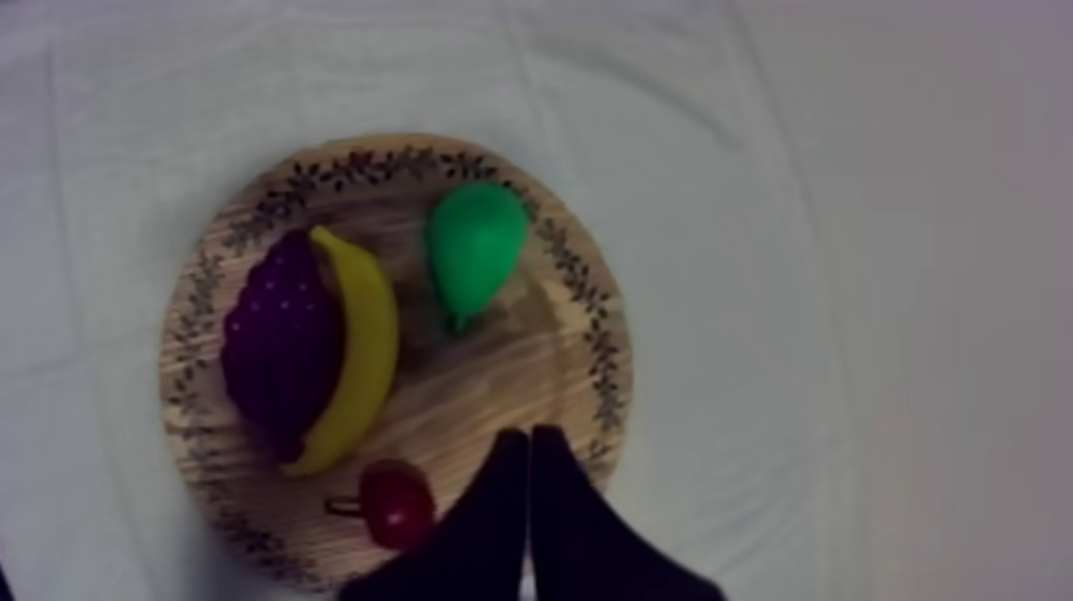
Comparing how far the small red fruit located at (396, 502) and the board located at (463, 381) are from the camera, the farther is the board.
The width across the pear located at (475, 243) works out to 2.2 inches.
